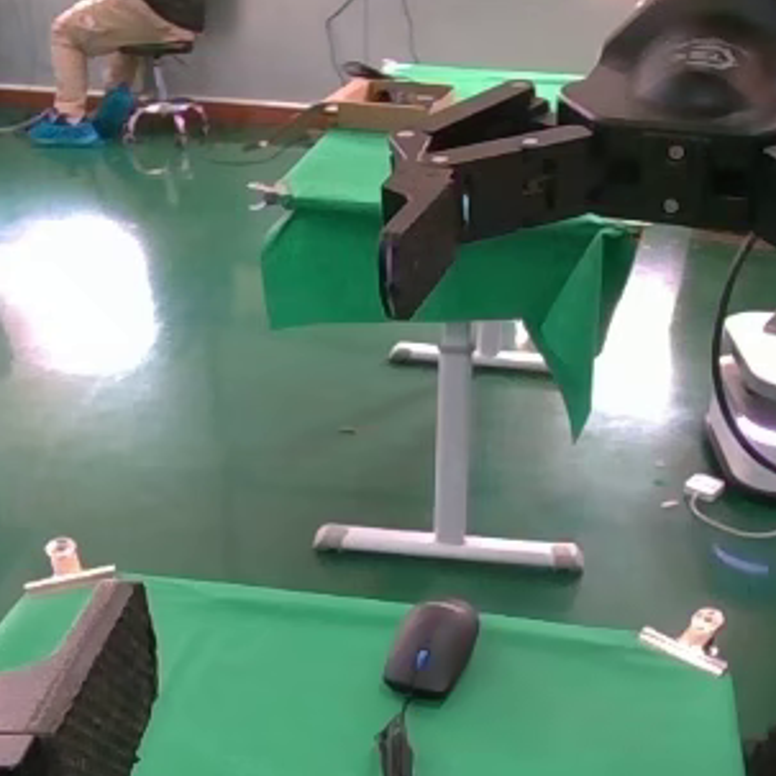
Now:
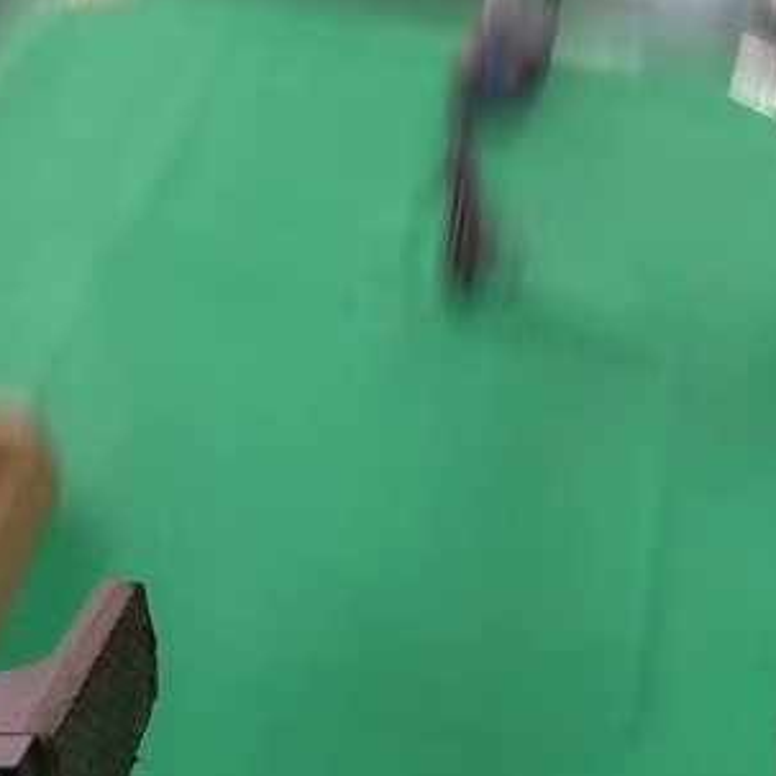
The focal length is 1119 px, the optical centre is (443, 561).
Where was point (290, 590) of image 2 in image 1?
out of view
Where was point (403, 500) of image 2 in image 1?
out of view
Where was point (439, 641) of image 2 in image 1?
out of view
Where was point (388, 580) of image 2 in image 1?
out of view
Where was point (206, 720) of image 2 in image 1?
out of view
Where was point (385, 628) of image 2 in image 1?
out of view
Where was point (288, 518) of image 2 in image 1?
out of view
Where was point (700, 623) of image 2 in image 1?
out of view
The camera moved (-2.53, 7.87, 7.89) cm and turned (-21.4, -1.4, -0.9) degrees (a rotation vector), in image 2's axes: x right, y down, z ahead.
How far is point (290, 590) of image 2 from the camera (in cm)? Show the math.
Match in image 1: out of view, so can't triangulate
Estimated depth ~ 59.6 cm
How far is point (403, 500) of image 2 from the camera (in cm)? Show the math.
Match in image 1: out of view, so can't triangulate
Estimated depth ~ 63.5 cm
